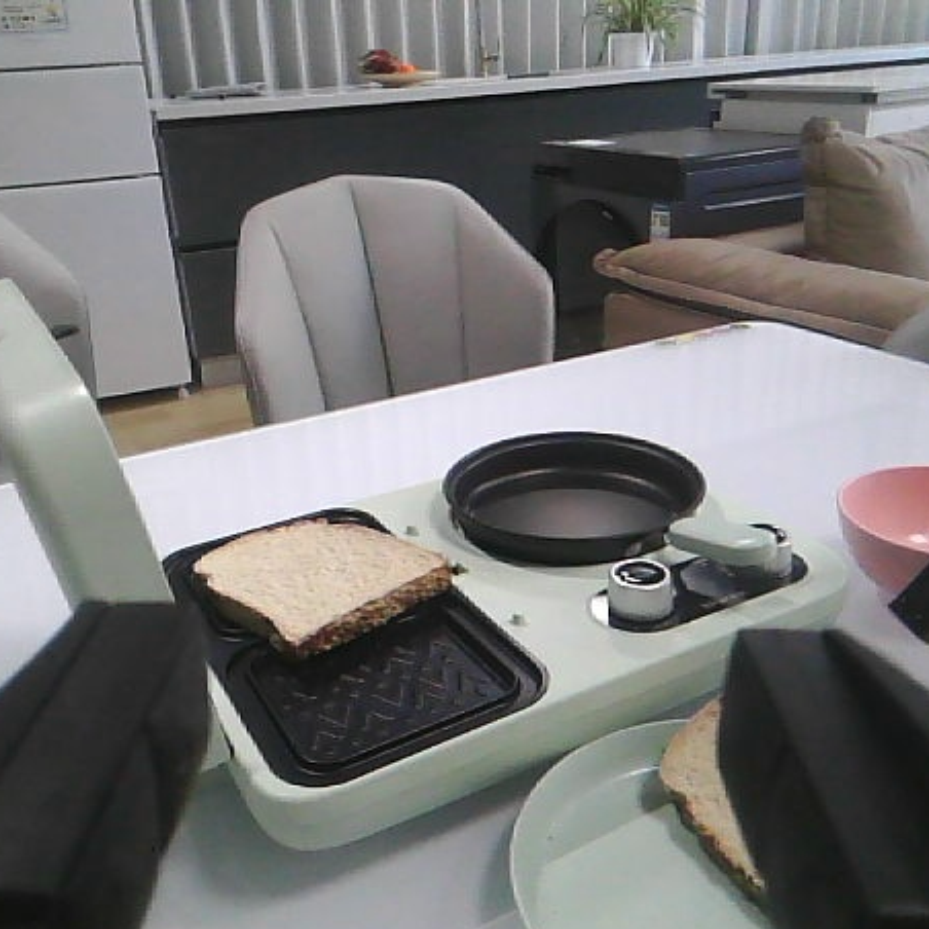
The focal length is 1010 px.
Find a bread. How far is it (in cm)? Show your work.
Pixel: (311, 584)
Endpoints: (232, 619), (396, 538)
Span in pixels = sqrt((396 - 232)^2 + (619 - 538)^2) = 183 px
Actual span: about 10.5 cm
Depth = focal length * actual span / span in pixels = 1010 * 10.5 / 183 = 58.0 cm
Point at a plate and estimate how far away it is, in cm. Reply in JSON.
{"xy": [621, 899], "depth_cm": 42.3}
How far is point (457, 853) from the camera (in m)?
0.455
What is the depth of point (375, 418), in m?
0.988
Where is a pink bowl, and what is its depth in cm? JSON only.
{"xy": [901, 514], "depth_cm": 67.5}
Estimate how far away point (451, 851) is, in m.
0.457
